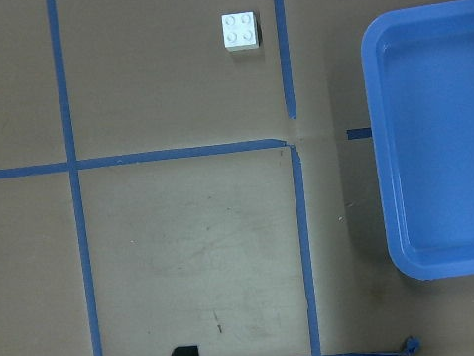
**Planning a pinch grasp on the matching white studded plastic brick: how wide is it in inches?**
1.3 inches.

